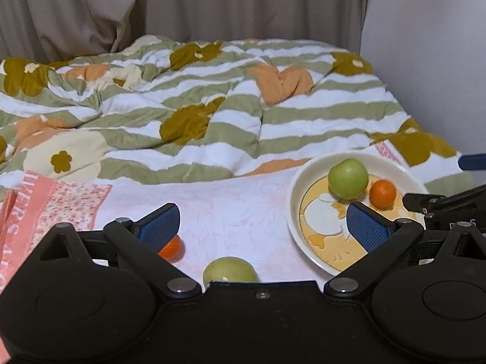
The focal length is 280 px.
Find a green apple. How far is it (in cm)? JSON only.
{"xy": [347, 178], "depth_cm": 33.3}
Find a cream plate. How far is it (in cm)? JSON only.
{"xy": [317, 216], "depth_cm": 33.6}
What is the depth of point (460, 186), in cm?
51.1
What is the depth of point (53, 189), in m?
0.360
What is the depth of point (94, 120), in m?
0.781
